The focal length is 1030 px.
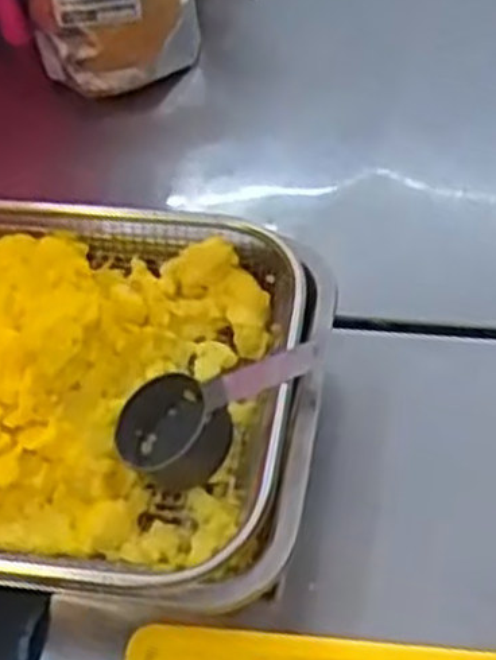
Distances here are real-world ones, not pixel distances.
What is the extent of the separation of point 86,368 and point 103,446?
0.04 m

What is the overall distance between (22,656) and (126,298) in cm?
19.0

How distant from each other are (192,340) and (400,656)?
0.20 m

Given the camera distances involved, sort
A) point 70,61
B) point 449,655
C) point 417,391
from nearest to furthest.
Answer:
point 449,655, point 417,391, point 70,61

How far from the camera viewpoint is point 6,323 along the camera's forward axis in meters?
0.54

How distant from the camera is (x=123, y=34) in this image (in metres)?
0.72

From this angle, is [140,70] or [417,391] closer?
[417,391]

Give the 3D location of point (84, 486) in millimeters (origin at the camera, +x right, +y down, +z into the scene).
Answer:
(-83, 80, 540)

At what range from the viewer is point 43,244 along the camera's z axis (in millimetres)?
595

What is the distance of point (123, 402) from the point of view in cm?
55.9

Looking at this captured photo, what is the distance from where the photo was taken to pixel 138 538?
52.5 centimetres

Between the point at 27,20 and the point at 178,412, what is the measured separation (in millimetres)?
374

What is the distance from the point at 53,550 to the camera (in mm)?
524

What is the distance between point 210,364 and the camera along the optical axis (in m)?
0.58

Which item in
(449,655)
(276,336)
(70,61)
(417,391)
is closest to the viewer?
(449,655)

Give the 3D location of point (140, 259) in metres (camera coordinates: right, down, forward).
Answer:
(-0.062, -0.042, 0.598)

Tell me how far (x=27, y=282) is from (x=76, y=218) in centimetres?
5.5

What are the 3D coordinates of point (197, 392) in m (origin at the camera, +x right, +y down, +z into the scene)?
(-0.026, 0.032, 0.546)

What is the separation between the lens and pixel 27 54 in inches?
31.35

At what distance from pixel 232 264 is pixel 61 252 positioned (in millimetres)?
97

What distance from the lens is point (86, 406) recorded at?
0.55m

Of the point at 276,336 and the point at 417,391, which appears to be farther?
the point at 417,391
